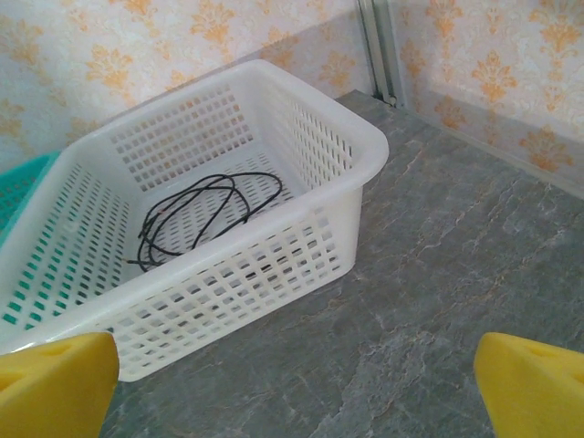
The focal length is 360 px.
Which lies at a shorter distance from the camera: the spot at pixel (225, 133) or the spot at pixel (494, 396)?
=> The spot at pixel (494, 396) is the nearer one.
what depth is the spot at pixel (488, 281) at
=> 232mm, roughly.
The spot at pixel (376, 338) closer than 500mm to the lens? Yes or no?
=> Yes.
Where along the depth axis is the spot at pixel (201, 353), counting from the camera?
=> Somewhere near 263mm.
